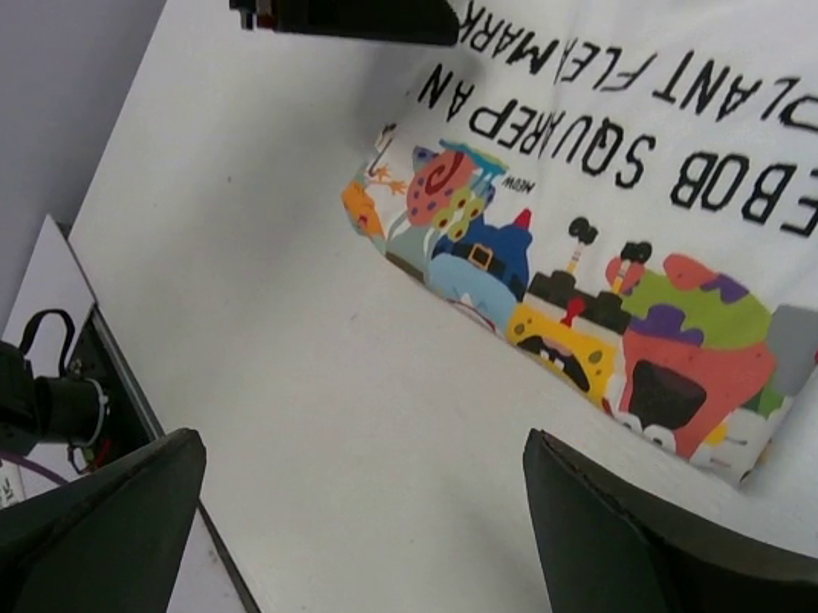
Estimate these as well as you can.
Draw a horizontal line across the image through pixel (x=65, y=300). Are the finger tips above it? no
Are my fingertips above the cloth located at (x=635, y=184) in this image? no
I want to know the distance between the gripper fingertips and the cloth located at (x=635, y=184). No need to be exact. 169 mm
